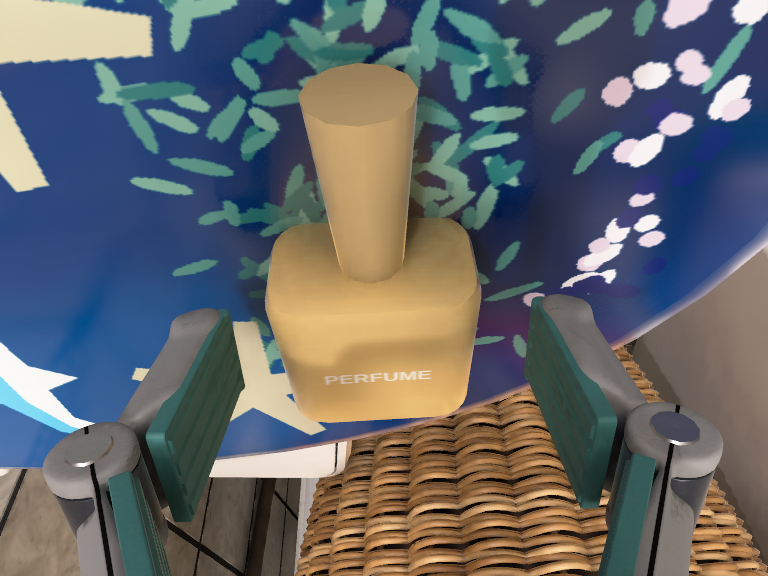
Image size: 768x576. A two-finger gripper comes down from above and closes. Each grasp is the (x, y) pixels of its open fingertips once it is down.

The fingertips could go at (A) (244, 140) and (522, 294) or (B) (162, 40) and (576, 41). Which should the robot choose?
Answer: A

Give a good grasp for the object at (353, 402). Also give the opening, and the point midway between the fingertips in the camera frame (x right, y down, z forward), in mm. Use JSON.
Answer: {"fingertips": [[229, 253], [517, 241]], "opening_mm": 74, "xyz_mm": [-3, -10, 141]}

